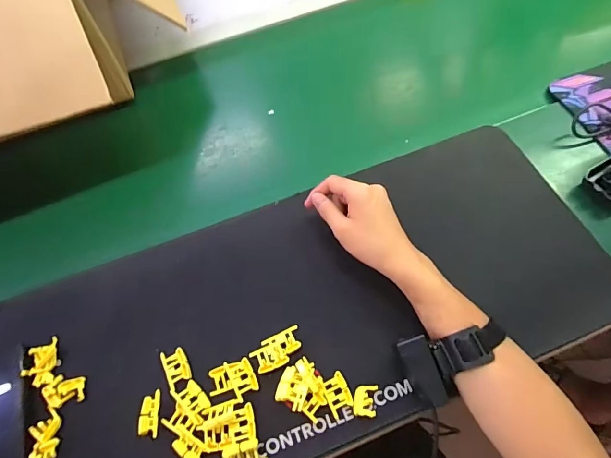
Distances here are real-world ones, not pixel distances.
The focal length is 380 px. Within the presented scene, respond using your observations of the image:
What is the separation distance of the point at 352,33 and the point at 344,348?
97.4 centimetres

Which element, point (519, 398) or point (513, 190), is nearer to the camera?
point (519, 398)

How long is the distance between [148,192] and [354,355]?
21.84 inches

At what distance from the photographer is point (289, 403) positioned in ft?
1.304

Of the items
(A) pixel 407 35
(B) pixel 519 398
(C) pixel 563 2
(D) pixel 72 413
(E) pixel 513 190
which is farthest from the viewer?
(A) pixel 407 35

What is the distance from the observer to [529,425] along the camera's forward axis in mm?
354

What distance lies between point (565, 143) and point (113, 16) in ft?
2.778

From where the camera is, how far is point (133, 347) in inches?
17.76

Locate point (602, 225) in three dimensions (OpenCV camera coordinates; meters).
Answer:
(0.381, -0.005, 0.486)

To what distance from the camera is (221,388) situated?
16.34 inches

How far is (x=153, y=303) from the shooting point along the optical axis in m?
0.480

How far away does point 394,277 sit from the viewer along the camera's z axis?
41.1 cm

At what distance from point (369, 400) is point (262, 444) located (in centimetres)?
12.0

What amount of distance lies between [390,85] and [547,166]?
0.828 meters

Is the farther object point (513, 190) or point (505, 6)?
point (505, 6)

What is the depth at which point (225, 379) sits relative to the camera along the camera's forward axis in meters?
0.418

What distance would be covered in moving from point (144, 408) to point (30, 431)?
11.6 centimetres

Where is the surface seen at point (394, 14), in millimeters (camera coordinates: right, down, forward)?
(262, -637, 1123)

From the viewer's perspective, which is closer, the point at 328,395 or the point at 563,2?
the point at 328,395

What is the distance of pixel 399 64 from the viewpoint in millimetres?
1233

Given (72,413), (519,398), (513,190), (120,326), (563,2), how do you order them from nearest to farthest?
1. (519,398)
2. (72,413)
3. (120,326)
4. (513,190)
5. (563,2)

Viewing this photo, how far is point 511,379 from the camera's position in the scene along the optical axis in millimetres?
373

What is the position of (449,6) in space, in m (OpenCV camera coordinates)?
(0.444, -0.686, 1.166)
